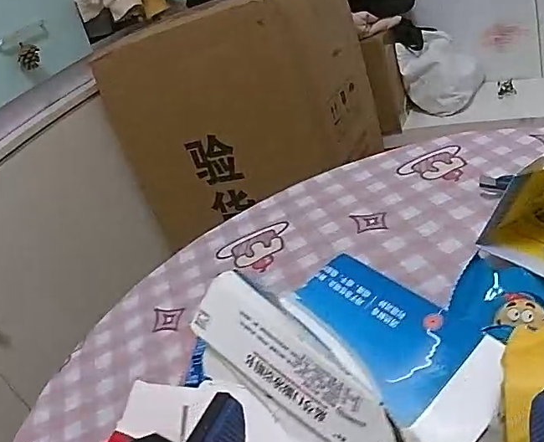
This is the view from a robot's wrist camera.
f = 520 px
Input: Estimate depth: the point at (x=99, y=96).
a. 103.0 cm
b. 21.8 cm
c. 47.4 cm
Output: a
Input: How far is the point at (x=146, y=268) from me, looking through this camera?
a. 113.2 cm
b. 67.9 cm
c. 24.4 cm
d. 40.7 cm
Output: a
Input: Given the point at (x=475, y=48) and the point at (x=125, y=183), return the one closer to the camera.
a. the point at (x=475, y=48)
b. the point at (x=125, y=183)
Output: b
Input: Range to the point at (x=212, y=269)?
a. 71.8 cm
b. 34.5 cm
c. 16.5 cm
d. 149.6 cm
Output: b
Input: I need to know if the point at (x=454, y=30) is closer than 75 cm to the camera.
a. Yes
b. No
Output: b
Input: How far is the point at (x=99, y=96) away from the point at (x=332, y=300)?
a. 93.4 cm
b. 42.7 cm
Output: a
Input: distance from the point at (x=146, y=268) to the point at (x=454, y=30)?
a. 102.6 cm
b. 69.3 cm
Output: a
